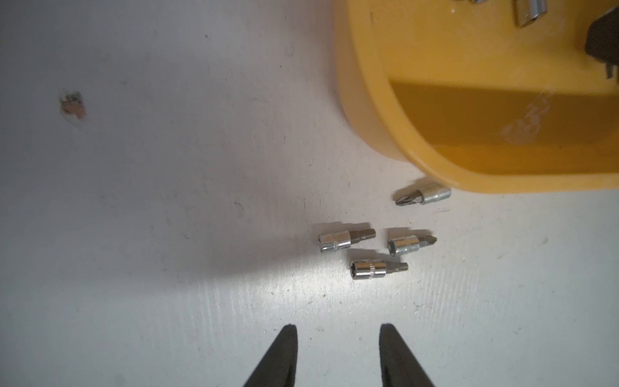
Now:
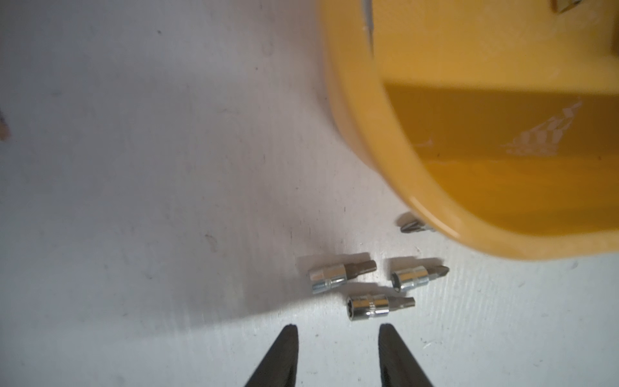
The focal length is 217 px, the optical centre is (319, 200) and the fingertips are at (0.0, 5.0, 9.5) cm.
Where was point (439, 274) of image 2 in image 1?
[429, 242]
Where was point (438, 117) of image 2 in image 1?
[425, 109]
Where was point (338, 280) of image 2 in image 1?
[343, 243]
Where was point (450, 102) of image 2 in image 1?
[435, 97]
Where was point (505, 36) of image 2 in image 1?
[478, 45]
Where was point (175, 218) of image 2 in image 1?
[210, 187]
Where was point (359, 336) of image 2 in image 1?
[360, 297]
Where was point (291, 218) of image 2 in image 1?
[305, 191]
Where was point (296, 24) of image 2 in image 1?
[313, 31]
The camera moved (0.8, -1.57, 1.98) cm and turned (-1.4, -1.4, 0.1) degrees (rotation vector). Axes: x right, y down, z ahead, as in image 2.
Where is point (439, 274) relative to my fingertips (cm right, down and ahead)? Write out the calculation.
Same point in image 1: (429, 242)
Lens distortion: small
Corrected for the turn = (429, 242) rotated by (1.4, 1.4, -0.1) degrees = (435, 237)
Shift in y = 237 - 274 = -37 px
Pixels from centre = 237 - 200 = 37 px
Depth = (focal length × move down - pixels from centre × move ahead) / shift = (217 × (-1.57) - 37 × 1.98) / (-37) = (-340.69 - 73.26) / (-37) = -413.95 / (-37) = 11.2 cm
Right of the camera ≈ 6.2 cm
Down from the camera ≈ 3.6 cm
From the fingertips = (right, down, depth) - fingertips = (6.2, 3.6, 11.2) - (0.0, 5.0, 9.5) = (6.2, -1.4, 1.7) cm
Would the fingertips close on that exact spot? no
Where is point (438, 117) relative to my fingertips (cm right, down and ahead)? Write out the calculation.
Same point in image 1: (425, 109)
Lens distortion: small, but non-square pixels can throw off triangulation
Depth ≈ 10.3 cm
Right of the camera ≈ 5.6 cm
Down from the camera ≈ -3.7 cm
From the fingertips = (right, down, depth) - fingertips = (5.6, -3.7, 10.3) - (0.0, 5.0, 9.5) = (5.6, -8.7, 0.8) cm
Would the fingertips close on that exact spot? no
